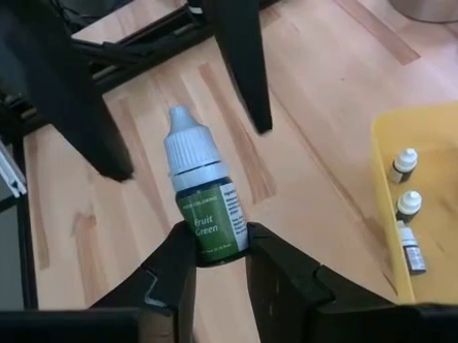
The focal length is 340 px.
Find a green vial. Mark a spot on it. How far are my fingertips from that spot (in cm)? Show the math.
Where the fingertips would meet: at (227, 240), depth ≈ 10.9 cm
Green vial: at (207, 195), depth ≈ 9.3 cm
Ahead = object depth − fingertip depth = 9.3 − 10.9 = -1.6 cm
Right of the fingertips ≈ -0.7 cm
Down from the fingertips ≈ -1.5 cm
Straight-line distance = √(ahead² + right² + down²) = √((-1.6)² + (-0.7)² + (-1.5)²) = 2.3 cm
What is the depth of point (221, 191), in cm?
9.4
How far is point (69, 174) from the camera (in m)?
0.48
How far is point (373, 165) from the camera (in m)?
0.34
